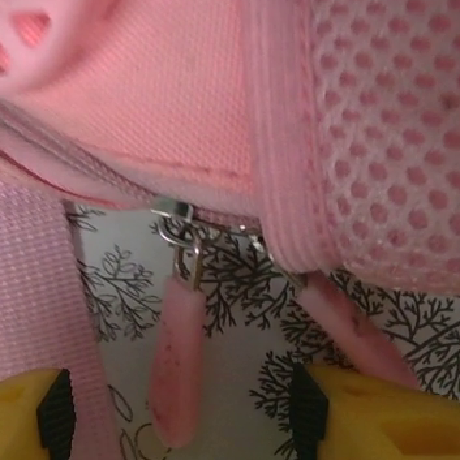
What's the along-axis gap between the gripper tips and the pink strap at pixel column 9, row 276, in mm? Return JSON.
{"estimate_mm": 18}

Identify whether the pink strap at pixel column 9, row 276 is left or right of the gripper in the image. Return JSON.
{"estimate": "left"}

